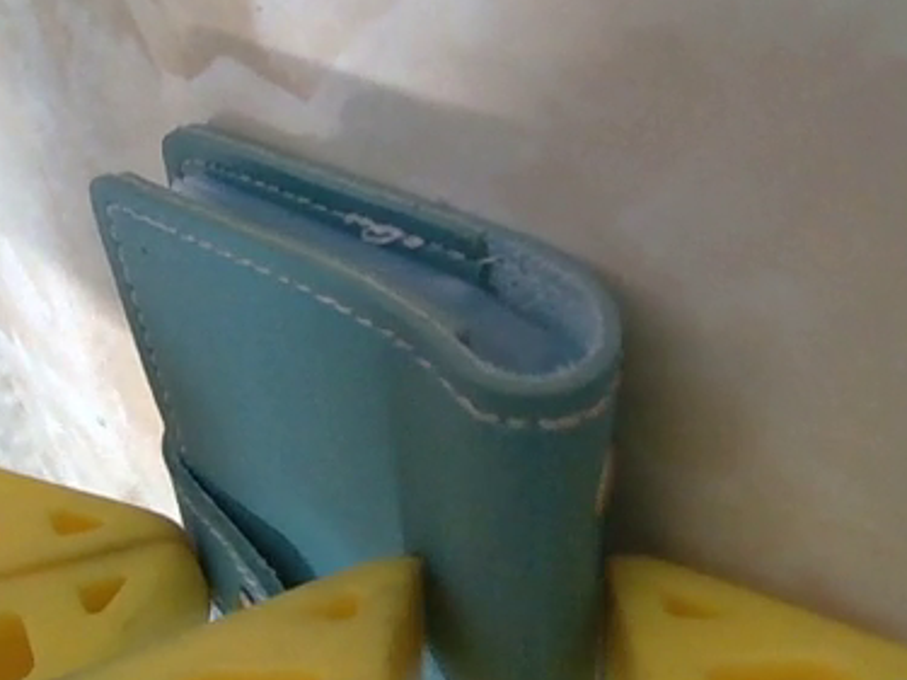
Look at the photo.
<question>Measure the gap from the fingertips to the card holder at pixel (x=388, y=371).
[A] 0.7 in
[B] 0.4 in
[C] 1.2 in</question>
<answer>[C]</answer>
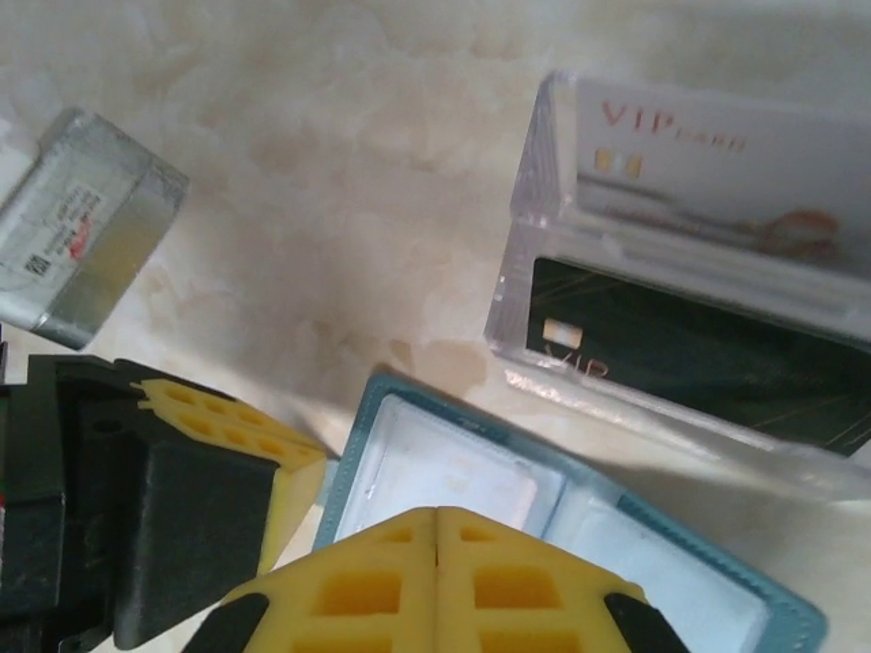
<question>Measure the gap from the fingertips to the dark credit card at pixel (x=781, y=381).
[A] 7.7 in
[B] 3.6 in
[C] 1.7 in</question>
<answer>[B]</answer>
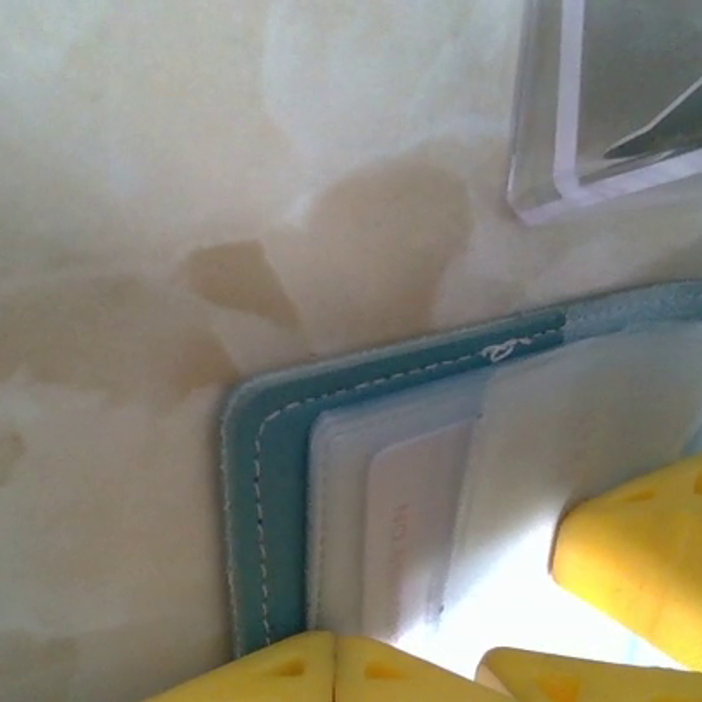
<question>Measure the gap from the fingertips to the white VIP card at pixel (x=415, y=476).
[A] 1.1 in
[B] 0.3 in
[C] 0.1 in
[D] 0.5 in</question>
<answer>[A]</answer>
